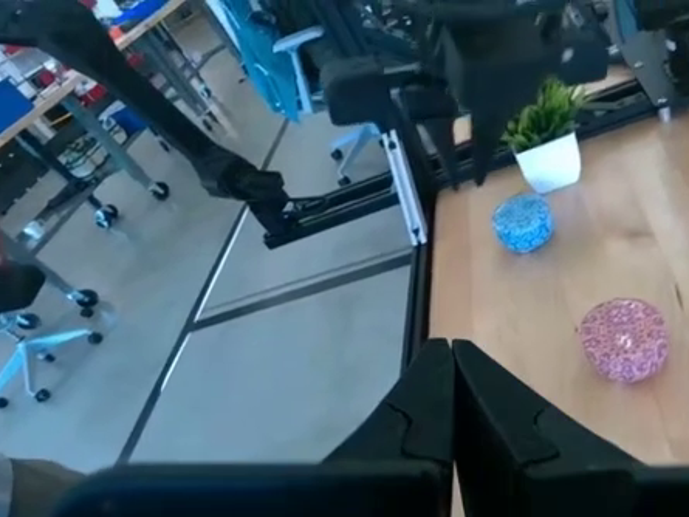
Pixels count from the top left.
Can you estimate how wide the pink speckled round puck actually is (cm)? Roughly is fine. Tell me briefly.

Roughly 6 cm.

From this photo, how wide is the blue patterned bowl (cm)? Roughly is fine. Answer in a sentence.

My estimate is 6 cm.

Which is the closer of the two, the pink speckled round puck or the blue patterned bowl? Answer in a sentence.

The pink speckled round puck is closest.

